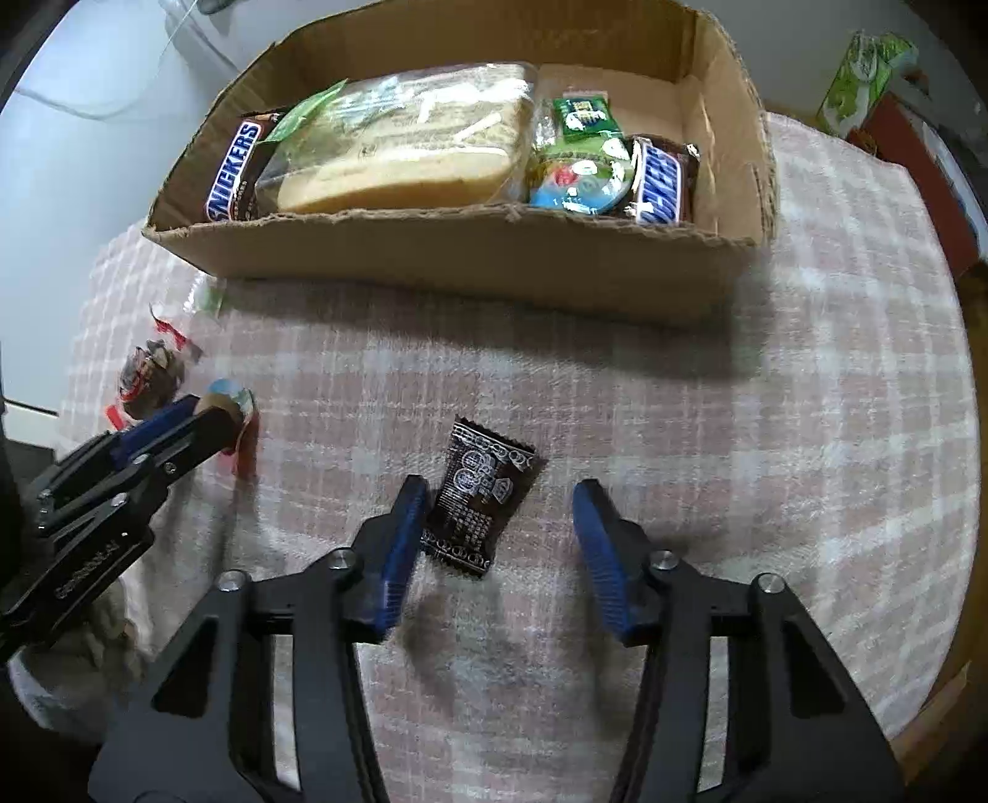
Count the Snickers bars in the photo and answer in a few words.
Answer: Two Snickers bars
Would you say the small dark sachet @ (x=479, y=495) is wider than 7 centimeters? Return JSON.
Answer: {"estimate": false}
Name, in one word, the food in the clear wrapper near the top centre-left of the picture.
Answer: Bread
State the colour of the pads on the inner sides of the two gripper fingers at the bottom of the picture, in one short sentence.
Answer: The pads are blue.
